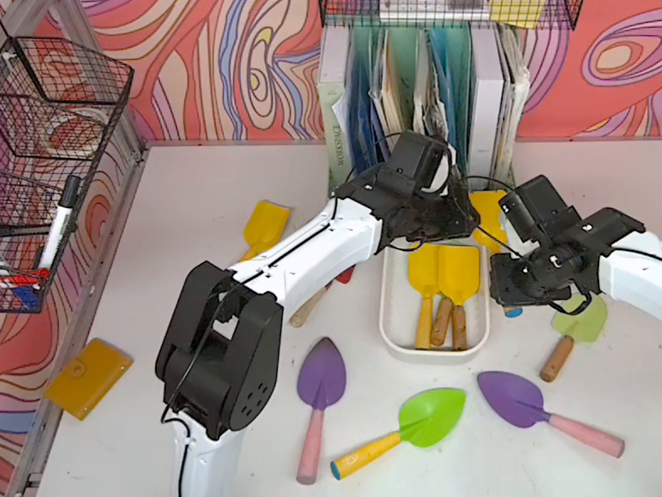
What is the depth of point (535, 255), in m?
0.728
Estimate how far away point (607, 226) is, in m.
0.628
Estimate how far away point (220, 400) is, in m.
0.519
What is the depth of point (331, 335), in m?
0.970
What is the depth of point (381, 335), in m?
0.895
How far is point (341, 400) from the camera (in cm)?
90.1
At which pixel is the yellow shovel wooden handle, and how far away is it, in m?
(460, 322), 0.958 m
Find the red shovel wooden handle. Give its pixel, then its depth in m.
(299, 316), 0.944 m
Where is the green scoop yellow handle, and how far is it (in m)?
(428, 416), 0.880 m
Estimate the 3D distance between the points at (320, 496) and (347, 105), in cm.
56.0
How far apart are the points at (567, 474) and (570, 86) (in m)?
0.686
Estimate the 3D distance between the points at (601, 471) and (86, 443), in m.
0.721
